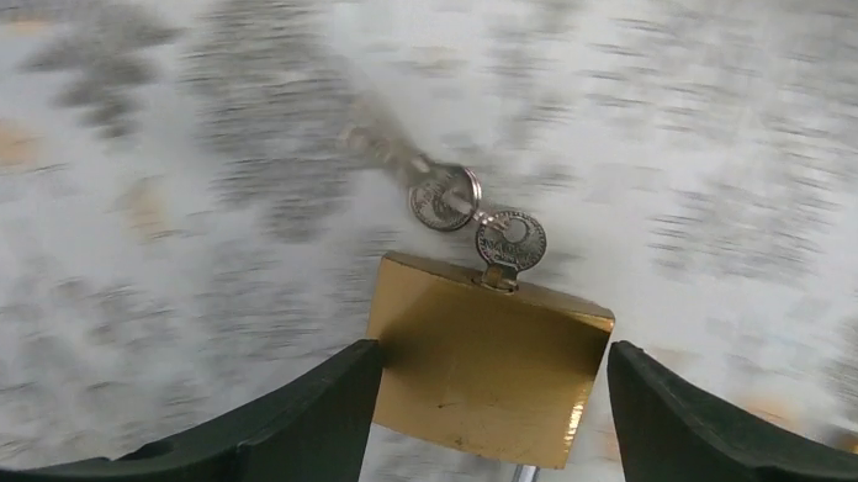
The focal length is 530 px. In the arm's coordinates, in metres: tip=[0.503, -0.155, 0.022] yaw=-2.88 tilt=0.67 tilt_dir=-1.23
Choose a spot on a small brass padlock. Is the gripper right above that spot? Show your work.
Small brass padlock: at (493, 343)
Going straight down, the gripper lands at: (494, 348)
Error right in the picture ~ 0.000 m
Error up in the picture ~ 0.003 m
Picture right, in the arm's axes = (cos(yaw), sin(yaw)) = (cos(-2.88), sin(-2.88)) = (-0.966, -0.259)
Picture up, in the arm's axes = (-sin(yaw), cos(yaw)) = (0.259, -0.966)
Move = error right * picture right + error up * picture up = 0.000 * (-0.966, -0.259) + 0.003 * (0.259, -0.966) = (0.001, -0.003) m
Target = tip + move = (0.503, -0.155) + (0.001, -0.003) = (0.504, -0.158) m
Length of the move = sqrt(0.001**2 + (-0.003)**2) = 0.003 m
Lined up (within 0.02 m)? 0.003 < 0.02, so yes
